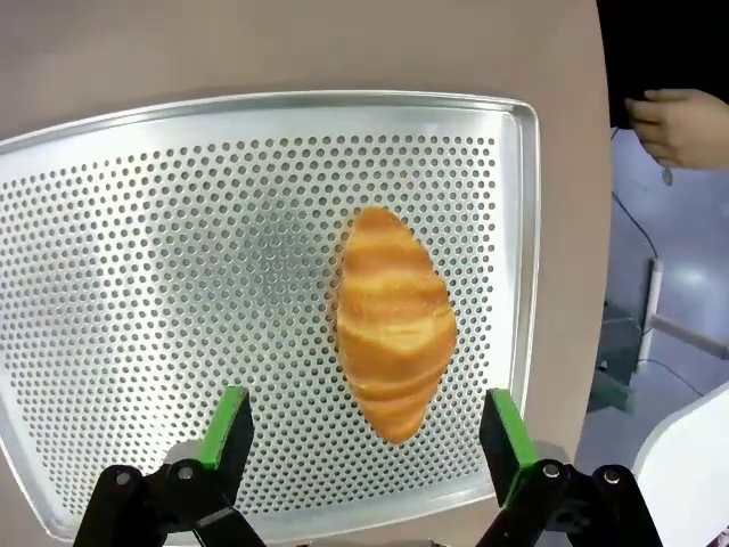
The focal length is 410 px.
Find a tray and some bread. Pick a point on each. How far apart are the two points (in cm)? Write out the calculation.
Tray: pixel (172, 227), depth ≈ 21.6 cm
Bread: pixel (394, 319), depth ≈ 20.9 cm
Gap across the image ≈ 13.5 cm
Depth gap = 21.6 - 20.9 = 0.7 cm
Total distance = √(gap across the image² + depth gap²) = √(13.5² + 0.7²) = 13.5 cm
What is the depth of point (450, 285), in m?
0.264
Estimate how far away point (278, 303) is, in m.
0.239
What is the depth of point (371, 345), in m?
0.210
